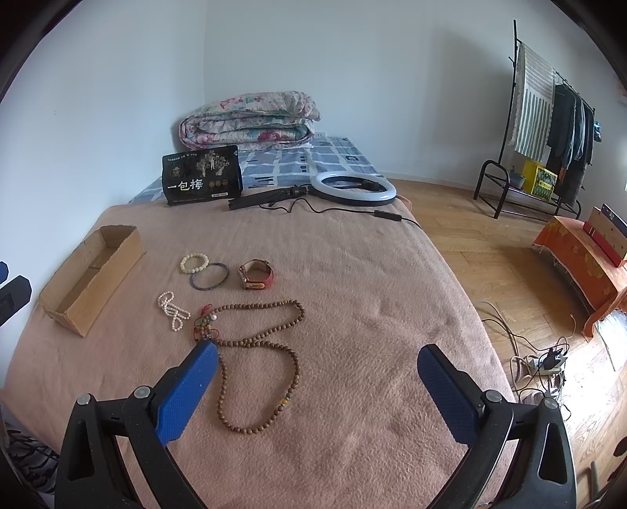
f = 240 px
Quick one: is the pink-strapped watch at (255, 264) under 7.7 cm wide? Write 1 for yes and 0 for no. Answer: 1
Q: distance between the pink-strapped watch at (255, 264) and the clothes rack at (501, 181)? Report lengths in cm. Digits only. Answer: 197
